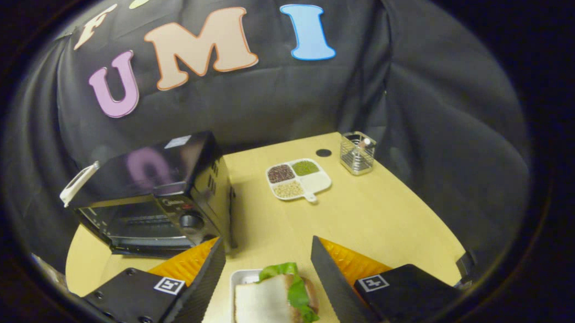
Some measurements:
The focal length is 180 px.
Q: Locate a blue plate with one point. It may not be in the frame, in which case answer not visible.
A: not visible
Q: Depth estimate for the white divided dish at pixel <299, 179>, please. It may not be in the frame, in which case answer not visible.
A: About 0.475 meters.
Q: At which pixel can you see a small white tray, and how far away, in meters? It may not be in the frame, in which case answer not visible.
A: <241, 278>, 0.244 meters
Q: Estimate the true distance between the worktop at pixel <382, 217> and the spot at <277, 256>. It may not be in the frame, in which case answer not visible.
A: About 0.248 meters.
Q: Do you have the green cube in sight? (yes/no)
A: No.
